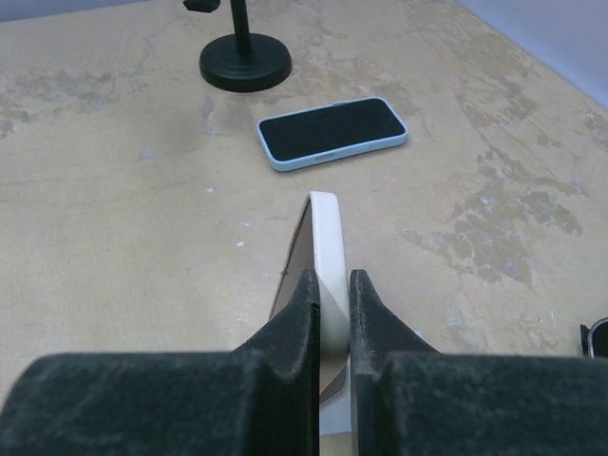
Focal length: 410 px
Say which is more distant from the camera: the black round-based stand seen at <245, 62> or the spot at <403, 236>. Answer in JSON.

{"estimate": "black round-based stand seen at <245, 62>"}

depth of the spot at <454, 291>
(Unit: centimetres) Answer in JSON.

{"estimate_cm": 32.6}

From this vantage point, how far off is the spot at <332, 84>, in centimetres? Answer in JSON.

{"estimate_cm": 50.4}

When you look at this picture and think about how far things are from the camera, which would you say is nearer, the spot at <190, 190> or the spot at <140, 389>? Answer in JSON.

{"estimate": "spot at <140, 389>"}

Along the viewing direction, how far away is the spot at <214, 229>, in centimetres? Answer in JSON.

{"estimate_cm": 36.9}

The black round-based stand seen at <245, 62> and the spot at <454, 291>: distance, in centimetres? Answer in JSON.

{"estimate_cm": 36.0}

